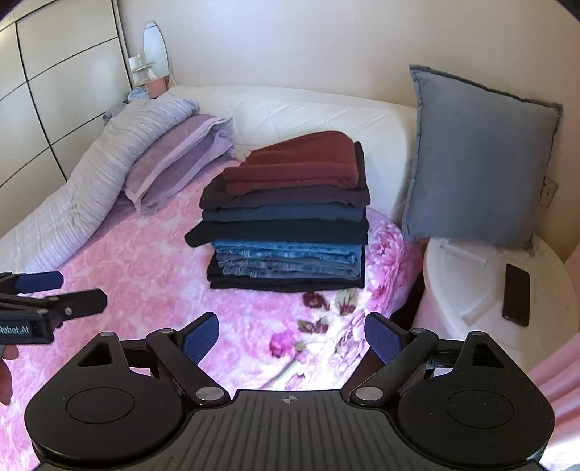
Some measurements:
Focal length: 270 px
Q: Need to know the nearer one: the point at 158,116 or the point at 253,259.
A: The point at 253,259.
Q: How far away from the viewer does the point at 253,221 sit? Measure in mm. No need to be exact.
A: 557 millimetres.
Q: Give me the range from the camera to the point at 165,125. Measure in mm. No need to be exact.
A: 868 millimetres.
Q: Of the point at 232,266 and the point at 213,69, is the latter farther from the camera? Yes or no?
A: Yes.
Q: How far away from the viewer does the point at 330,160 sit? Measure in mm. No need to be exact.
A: 544 millimetres.
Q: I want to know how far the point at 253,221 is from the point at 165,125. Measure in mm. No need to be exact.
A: 661 millimetres.
